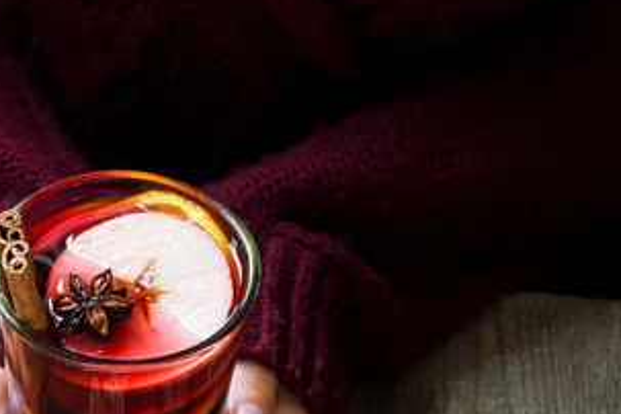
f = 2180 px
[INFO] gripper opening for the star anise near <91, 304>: 1.0 inches
